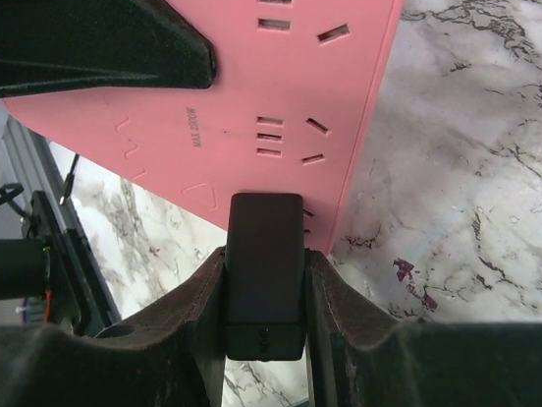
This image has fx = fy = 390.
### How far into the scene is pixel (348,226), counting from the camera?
182 millimeters.

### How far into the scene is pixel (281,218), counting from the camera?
128 millimeters.

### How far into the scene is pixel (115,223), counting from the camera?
343 millimeters.

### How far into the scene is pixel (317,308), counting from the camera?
97 millimeters.

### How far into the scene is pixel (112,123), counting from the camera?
122 millimeters.

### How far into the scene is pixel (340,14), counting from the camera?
86 millimeters.

